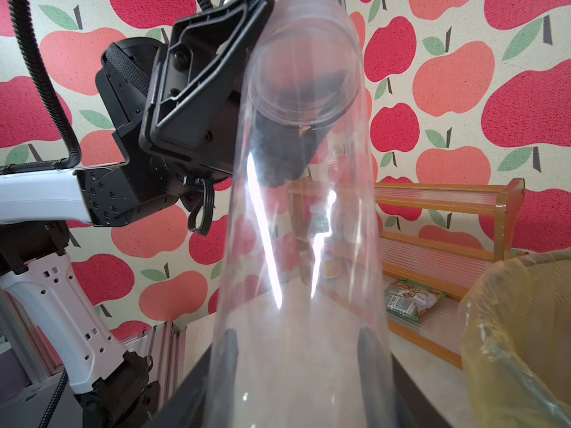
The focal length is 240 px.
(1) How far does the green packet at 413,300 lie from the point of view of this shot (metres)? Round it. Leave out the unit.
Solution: 0.54
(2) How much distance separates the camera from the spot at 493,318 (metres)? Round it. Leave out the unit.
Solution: 0.18
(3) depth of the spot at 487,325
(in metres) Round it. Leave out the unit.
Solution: 0.18
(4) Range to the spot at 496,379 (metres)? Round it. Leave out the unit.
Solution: 0.16
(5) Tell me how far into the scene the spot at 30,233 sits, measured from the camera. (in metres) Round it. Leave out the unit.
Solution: 0.33
